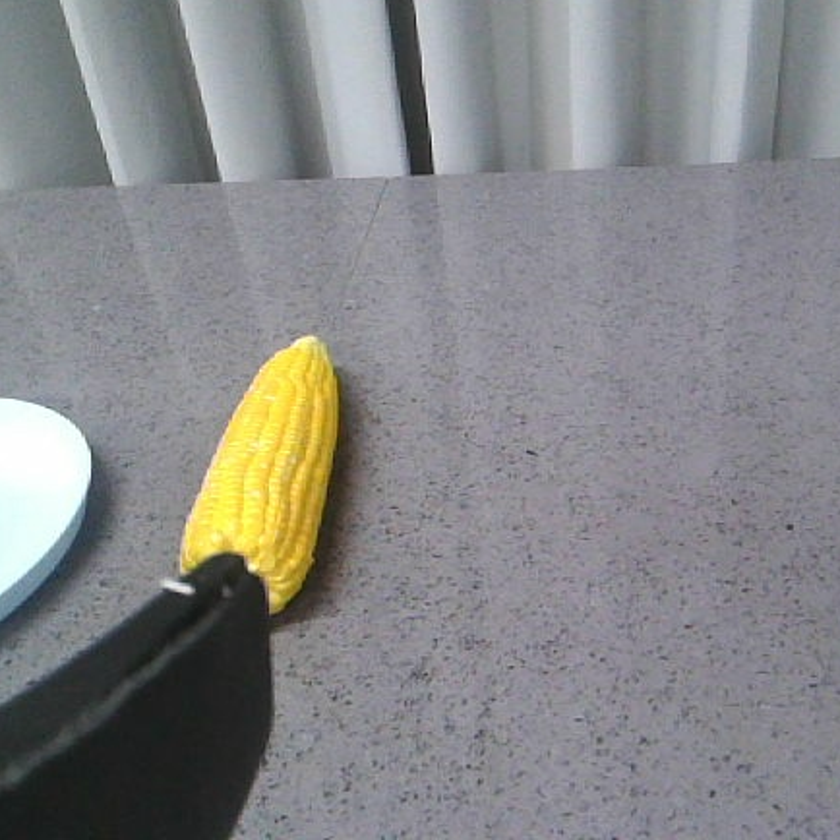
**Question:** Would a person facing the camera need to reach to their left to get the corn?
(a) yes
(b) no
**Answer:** b

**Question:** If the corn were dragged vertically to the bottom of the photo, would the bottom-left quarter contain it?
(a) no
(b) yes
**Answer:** b

